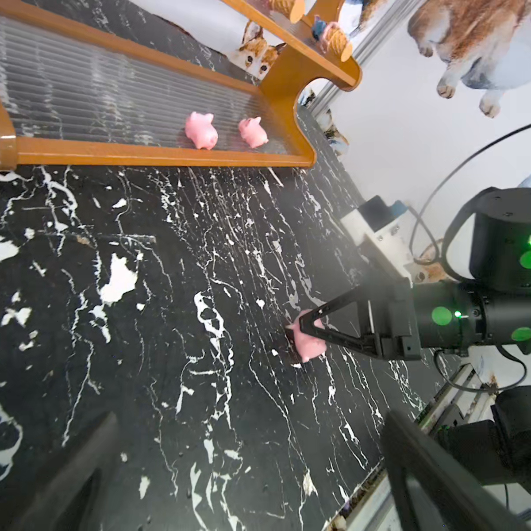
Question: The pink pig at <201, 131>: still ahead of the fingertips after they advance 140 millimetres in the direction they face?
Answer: Yes

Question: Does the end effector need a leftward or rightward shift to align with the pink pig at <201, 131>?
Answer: That's left.

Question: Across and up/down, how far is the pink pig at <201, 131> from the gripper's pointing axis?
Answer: The gripper should go 60 millimetres left and 56 millimetres up.

